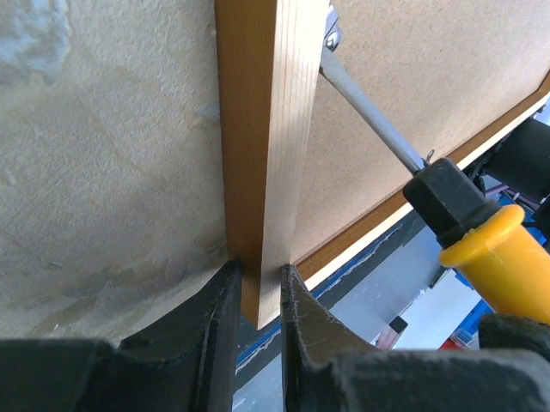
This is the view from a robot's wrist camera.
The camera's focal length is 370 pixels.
So how far away from us is the point at (x=439, y=44) in this picture? -> 160 mm
Is the point at (x=303, y=220) more remote from the camera than the point at (x=308, y=164)? Write 1 for yes and 0 for no. -> 1
please estimate depth for the point at (x=449, y=42) -> 165 mm
Work out whether the point at (x=496, y=170) or the point at (x=186, y=110) is the more distant one. -> the point at (x=496, y=170)
Quick one: depth of the point at (x=237, y=30)? -> 82 mm
Distance of the point at (x=496, y=170) relative to the point at (x=439, y=44)? -> 227 mm
